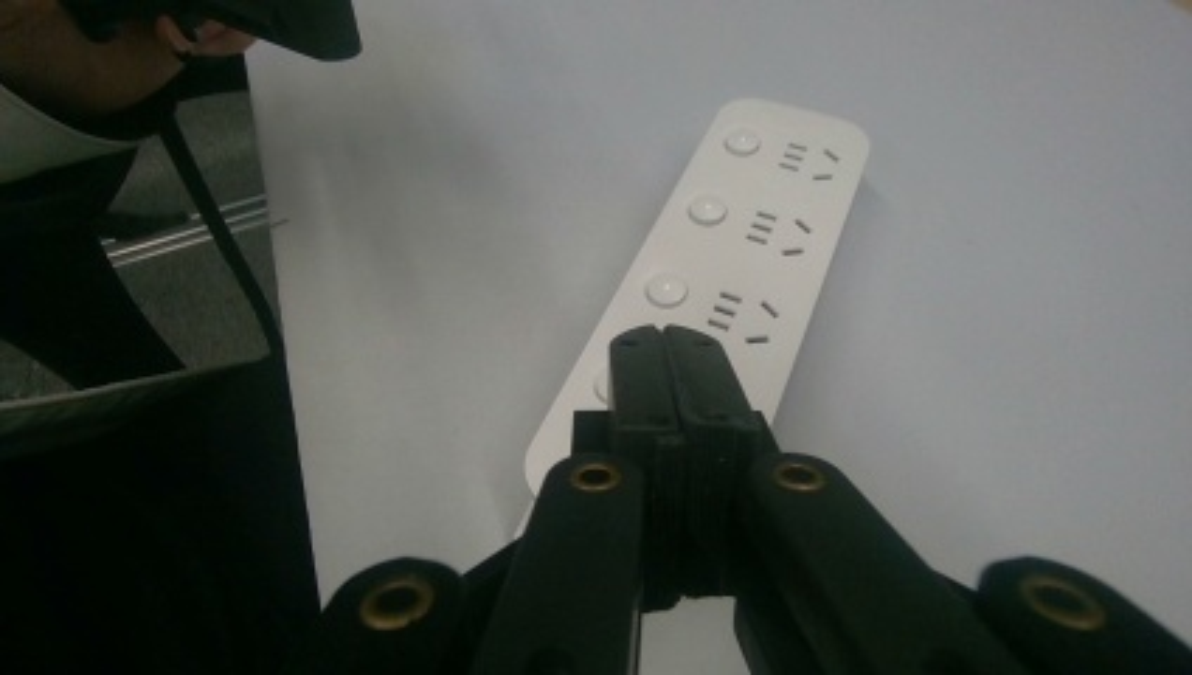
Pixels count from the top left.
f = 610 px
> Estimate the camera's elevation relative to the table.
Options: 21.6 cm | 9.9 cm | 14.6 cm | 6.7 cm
21.6 cm
